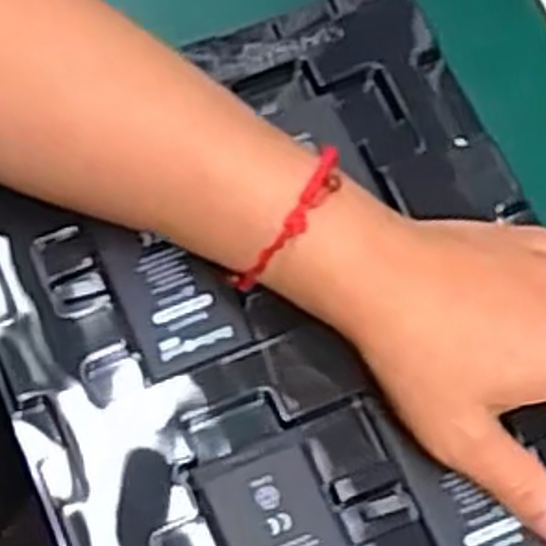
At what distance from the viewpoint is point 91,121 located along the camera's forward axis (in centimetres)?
40.1

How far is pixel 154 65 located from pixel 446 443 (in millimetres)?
172

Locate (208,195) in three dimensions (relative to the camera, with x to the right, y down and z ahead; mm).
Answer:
(-23, -28, 407)

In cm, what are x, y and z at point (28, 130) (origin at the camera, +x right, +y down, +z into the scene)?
(-8.8, -5.1, 40.4)

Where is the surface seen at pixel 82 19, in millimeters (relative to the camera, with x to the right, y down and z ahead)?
(-69, -91, 407)

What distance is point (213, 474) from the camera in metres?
0.431

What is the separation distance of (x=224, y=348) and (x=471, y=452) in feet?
0.329

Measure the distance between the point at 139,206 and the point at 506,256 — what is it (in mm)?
135

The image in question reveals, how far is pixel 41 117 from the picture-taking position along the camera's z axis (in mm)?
401

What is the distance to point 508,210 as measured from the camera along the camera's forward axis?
0.471m

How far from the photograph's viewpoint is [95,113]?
40.1cm

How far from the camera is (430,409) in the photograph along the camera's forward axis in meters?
0.414

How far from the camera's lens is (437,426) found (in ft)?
1.362

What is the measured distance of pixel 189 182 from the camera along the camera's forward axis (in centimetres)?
40.6

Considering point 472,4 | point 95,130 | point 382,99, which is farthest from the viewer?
point 472,4

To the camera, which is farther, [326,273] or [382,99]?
[382,99]

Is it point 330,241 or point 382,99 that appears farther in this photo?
point 382,99

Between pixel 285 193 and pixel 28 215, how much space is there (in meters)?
0.108

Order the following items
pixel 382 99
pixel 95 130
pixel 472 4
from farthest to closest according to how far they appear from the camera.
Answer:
pixel 472 4, pixel 382 99, pixel 95 130

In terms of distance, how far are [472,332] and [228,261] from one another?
90 millimetres

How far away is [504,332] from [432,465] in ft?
0.207

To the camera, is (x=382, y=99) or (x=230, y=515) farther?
(x=382, y=99)

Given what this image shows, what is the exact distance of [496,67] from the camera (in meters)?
0.564
